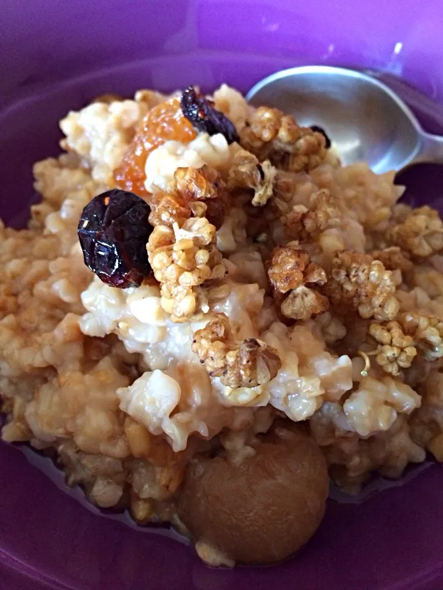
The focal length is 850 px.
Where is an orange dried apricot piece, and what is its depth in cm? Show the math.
Pixel: (149, 140)
Edge pixels: (119, 187), (179, 99)
Span in the image = √((179 - 119)² + (187 - 99)²) = 107 px
True span ≈ 1.9 cm
Depth = focal length · true span / span in the image = 850 · 1.9 / 107 = 15.1 cm
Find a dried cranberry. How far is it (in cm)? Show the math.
Pixel: (115, 238)
Edge pixels: (111, 191), (122, 287)
Span in the image = √((122 - 111)² + (287 - 191)²) = 97 px
True span ≈ 1.6 cm
Depth = focal length · true span / span in the image = 850 · 1.6 / 97 = 14.0 cm
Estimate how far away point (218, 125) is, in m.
0.148
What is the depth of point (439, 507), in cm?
13.8
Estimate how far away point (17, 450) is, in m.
0.145
